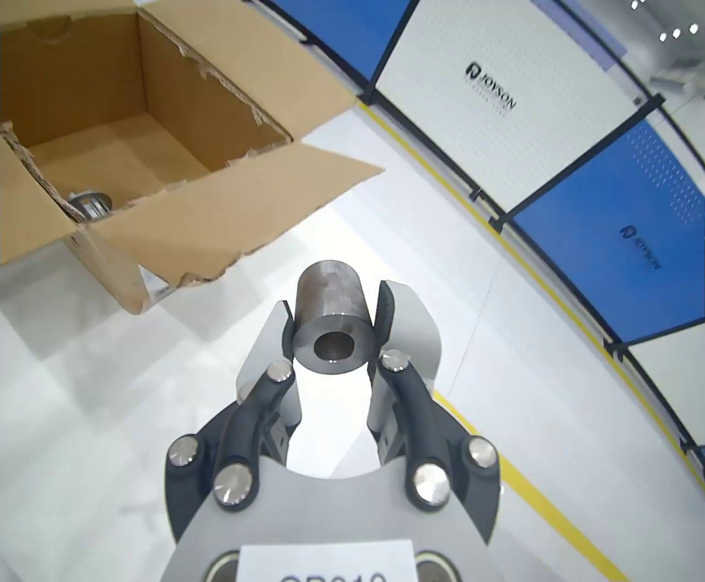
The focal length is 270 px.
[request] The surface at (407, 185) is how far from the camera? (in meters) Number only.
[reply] 1.815
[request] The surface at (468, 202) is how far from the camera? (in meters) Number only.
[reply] 2.086
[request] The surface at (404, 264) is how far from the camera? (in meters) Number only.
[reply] 1.454
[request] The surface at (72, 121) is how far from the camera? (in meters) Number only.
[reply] 0.364
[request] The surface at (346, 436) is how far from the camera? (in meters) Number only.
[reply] 0.362
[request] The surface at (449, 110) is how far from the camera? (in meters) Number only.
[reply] 1.855
